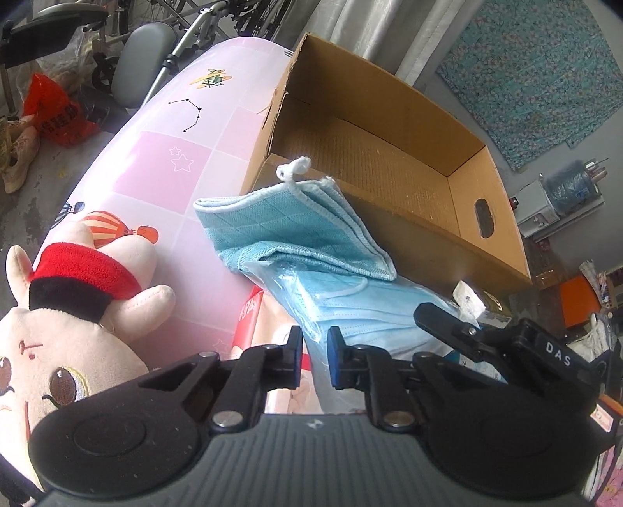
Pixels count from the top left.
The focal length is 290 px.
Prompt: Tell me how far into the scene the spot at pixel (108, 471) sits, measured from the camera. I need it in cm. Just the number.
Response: 3.6

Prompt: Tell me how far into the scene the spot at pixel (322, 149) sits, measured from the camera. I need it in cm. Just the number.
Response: 39.6

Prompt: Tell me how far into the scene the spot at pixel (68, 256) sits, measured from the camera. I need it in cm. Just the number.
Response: 14.7

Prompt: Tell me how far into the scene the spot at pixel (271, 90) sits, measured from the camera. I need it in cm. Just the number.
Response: 39.4

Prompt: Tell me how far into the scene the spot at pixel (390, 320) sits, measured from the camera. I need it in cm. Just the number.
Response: 20.5

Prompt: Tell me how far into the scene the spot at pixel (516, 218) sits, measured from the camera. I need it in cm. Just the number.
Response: 174.8

